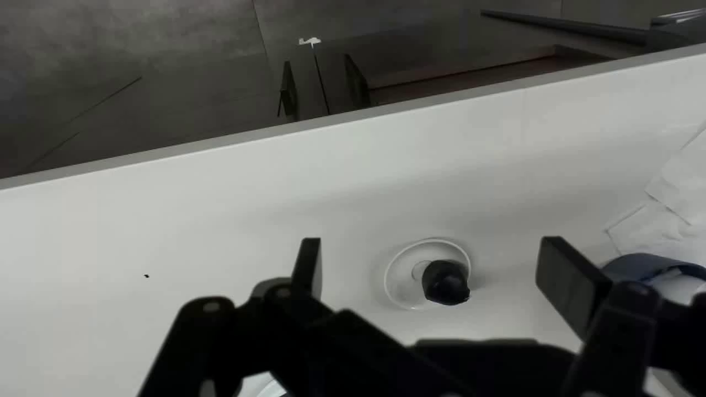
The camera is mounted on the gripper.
### What depth does the camera see the spot seen at column 677, row 287 at in metres? Just the number.
0.561

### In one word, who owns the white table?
Unknown

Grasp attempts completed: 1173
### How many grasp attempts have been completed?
1173 grasp attempts have been completed.

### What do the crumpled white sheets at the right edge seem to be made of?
They seem to be made of thin paper, like napkins or tissues.

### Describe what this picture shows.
A black gripper is held over a white tabletop with a small round black object in a pale circular area, some white sheets at the right, and a dark floor beyond the table's edge.

### Is the surface at column 94, row 39 farther from the camera than the surface at column 297, row 217?
Yes

### From the camera, how far is the spot seen at column 399, row 275 in metres? Just the number.
0.560

